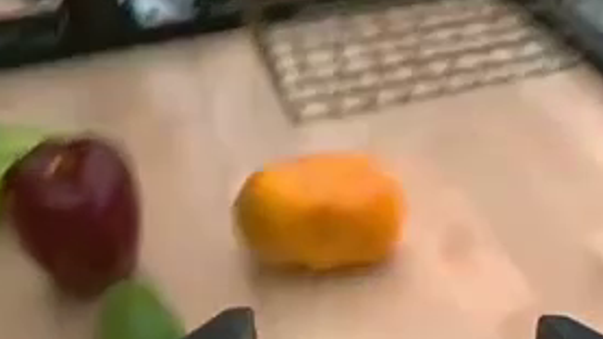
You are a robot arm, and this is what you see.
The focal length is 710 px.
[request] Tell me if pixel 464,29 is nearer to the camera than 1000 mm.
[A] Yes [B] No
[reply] [A] Yes
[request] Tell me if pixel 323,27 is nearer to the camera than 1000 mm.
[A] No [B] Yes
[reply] [B] Yes
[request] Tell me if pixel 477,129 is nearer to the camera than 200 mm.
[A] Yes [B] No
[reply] [B] No
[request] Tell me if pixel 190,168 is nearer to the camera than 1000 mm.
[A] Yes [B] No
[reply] [A] Yes
